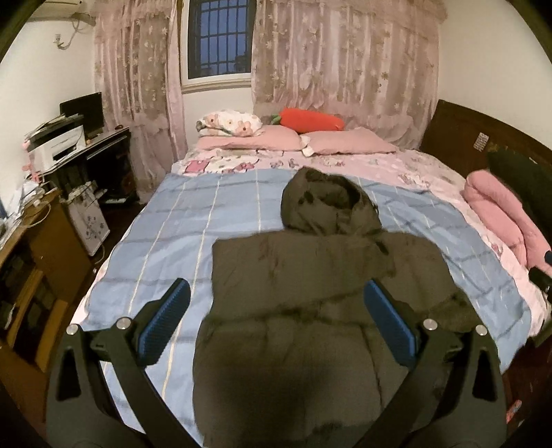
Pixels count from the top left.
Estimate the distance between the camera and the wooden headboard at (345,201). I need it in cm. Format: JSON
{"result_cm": null}

